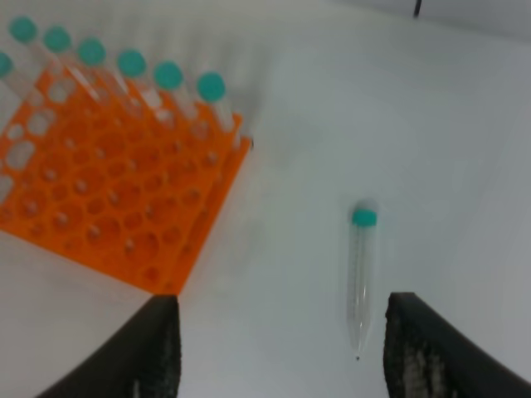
<question>Hey, can you tell me whether the rack at (109, 208) is to the left of the gripper? (Y/N)</question>
<answer>Y</answer>
<question>To get to the rack at (109, 208), must the tube at (361, 278) move right or left in the picture?</question>
<answer>left</answer>
<question>On the screen, to get to the tube at (361, 278), which vertical direction does the rack at (109, 208) need to take?</question>
<answer>down</answer>
<question>Assess: does a 500 mm forward motion of the gripper take the fingertips past the tube at (361, 278)? (Y/N)</question>
<answer>Y</answer>
